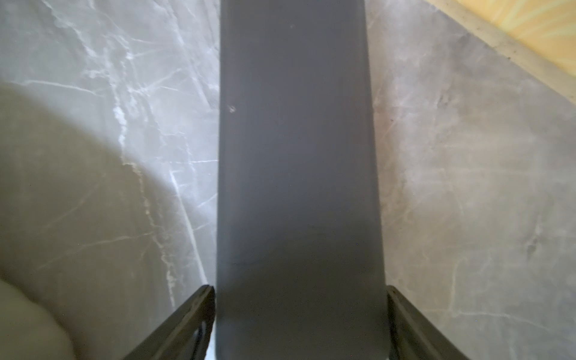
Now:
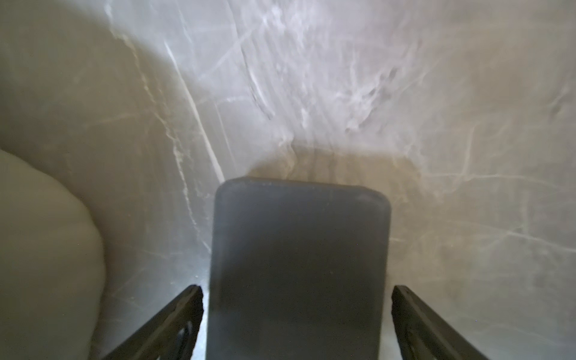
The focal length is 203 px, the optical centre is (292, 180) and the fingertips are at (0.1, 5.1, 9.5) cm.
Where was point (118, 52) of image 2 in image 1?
[125, 178]
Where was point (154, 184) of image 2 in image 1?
[143, 310]
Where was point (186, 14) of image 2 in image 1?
[193, 146]
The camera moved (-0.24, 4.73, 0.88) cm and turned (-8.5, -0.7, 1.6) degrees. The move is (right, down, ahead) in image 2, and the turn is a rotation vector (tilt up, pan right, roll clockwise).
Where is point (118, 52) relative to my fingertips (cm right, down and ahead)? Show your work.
Match in image 1: (125, 178)
Lens distortion: small
With the camera's turn undone = (125, 178) rotated by (8.5, 0.7, -1.6) degrees = (127, 152)
Parallax in y = 152 − 52 = 100 px
Pixels from centre = 152 − 180 = -28 px
Depth = (focal length × move down − pixels from centre × move ahead) ÷ parallax = (203 × 4.73 − (-28) × 0.88) ÷ 100 = (960.19 − (-24.64)) ÷ 100 = 984.83 ÷ 100 = 9.8 cm
Right of the camera ≈ -8.5 cm
Down from the camera ≈ -5.8 cm
From the fingertips = (right, down, depth) − fingertips = (-8.5, -5.8, 9.8) − (0.1, 5.1, 9.5) = (-8.6, -10.9, 0.3) cm
Between the fingers? no
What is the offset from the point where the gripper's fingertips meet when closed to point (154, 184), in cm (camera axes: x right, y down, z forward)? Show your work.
Match in image 1: (143, 310)
Lens distortion: small, but non-square pixels can throw off triangulation
Estimated depth ≈ 10.5 cm
Right of the camera = (x − centre x) × depth ÷ focal length = (154 − 292) × 10.5 ÷ 203 = -7.1 cm
Down from the camera = (y − centre y) × depth ÷ focal length = (184 − 180) × 10.5 ÷ 203 = 0.2 cm
From the fingertips = (right, down, depth) − fingertips = (-7.1, 0.2, 10.5) − (0.1, 5.1, 9.5) = (-7.2, -4.9, 1.0) cm
Between the fingers? no
